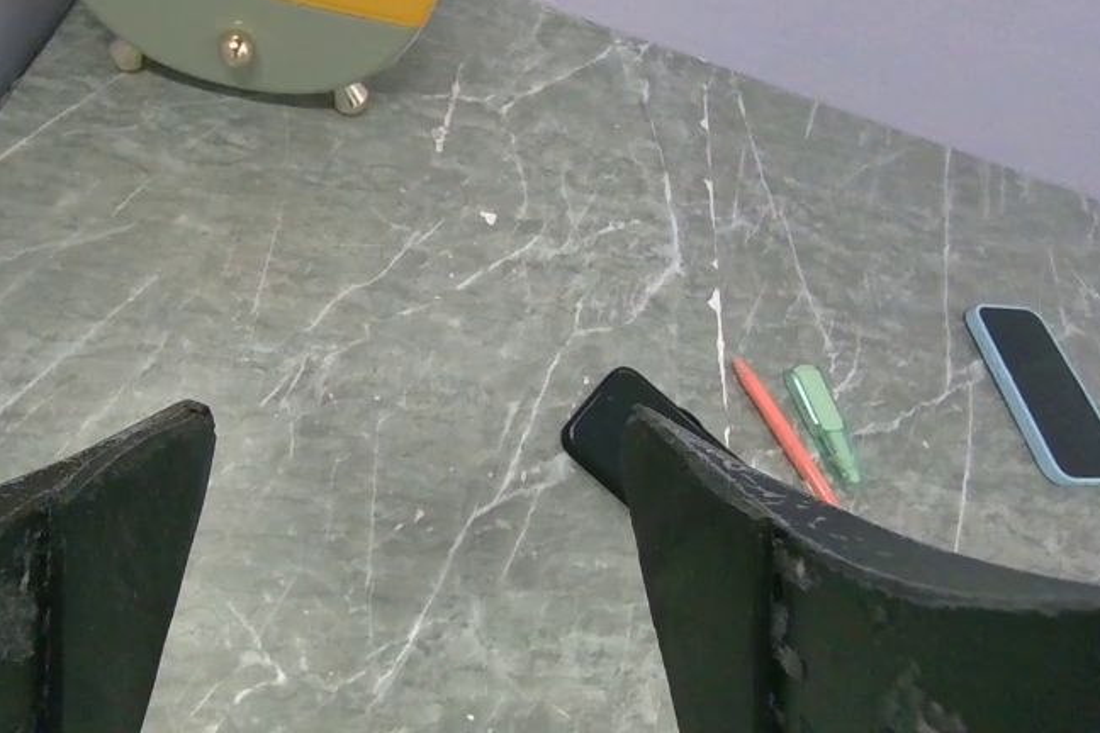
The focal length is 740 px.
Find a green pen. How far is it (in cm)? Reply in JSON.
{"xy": [808, 386], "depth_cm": 50.2}
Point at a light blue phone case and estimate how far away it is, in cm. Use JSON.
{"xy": [1032, 436], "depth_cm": 54.4}
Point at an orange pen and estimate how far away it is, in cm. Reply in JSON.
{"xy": [759, 394], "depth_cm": 49.2}
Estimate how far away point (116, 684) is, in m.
0.106
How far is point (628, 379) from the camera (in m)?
0.465
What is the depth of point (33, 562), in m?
0.085
